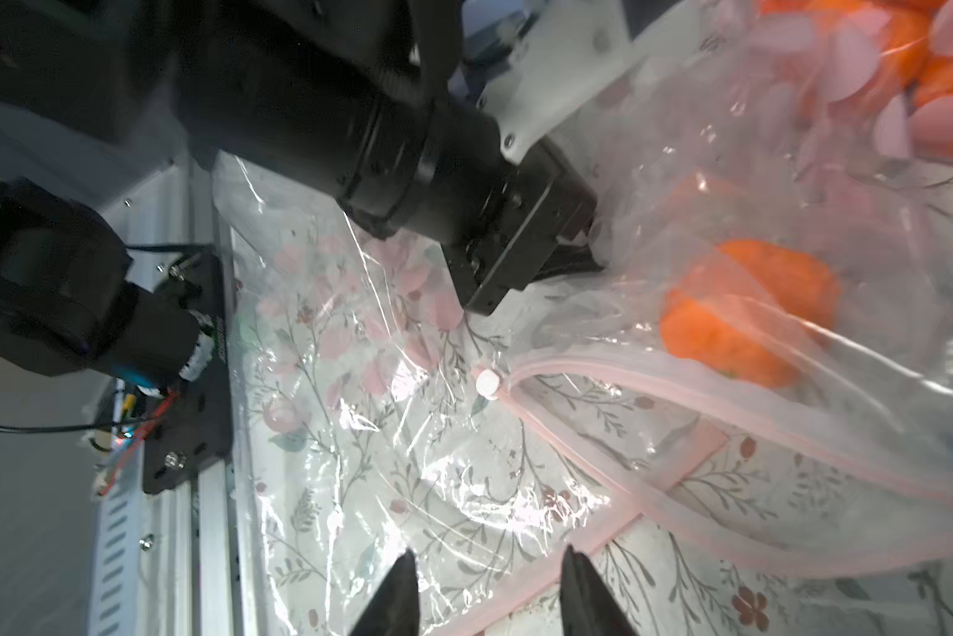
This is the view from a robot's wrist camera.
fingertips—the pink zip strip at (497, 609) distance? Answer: Around 126 millimetres.
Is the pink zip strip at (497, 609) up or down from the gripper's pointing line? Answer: Down.
